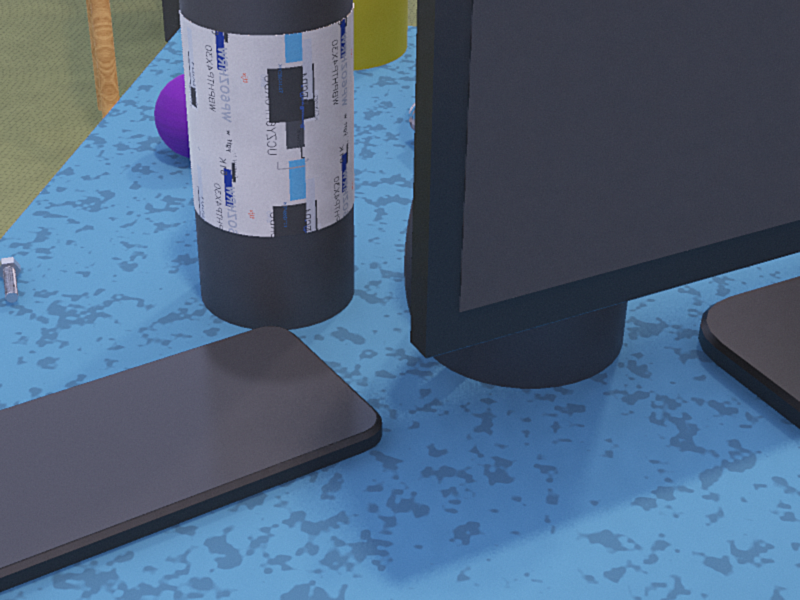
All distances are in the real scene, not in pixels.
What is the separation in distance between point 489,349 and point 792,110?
153mm

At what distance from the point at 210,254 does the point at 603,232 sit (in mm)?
200

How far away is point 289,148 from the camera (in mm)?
464

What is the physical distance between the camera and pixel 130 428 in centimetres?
43.5

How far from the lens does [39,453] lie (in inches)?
16.65

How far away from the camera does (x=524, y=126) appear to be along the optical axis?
30.8 cm

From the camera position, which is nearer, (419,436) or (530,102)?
(530,102)

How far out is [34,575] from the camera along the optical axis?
15.11 inches

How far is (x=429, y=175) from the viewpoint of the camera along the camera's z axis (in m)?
0.303

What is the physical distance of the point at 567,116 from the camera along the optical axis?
313mm

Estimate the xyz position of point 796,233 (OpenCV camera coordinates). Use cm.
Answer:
(11.0, -1.8, 37.2)

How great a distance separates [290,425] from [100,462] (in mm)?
61

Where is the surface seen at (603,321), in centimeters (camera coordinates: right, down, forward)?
(7.1, 0.7, 46.8)

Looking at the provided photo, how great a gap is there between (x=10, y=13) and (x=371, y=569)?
270.2 centimetres

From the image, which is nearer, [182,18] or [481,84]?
[481,84]

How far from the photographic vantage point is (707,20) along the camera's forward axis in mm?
319

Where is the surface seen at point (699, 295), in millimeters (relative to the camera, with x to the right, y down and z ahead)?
(117, -2, 527)

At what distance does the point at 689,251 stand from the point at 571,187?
0.049 m

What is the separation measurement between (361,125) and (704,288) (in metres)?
0.208

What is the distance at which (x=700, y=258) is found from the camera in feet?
1.176
